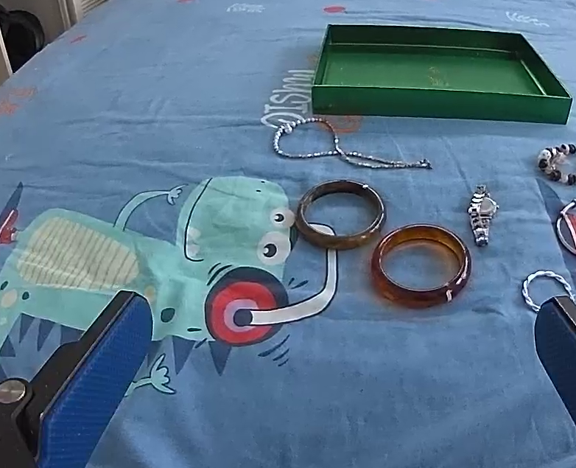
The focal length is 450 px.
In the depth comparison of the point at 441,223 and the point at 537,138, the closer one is the point at 441,223.
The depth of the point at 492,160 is 41 cm.
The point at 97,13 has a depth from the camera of 101 cm.
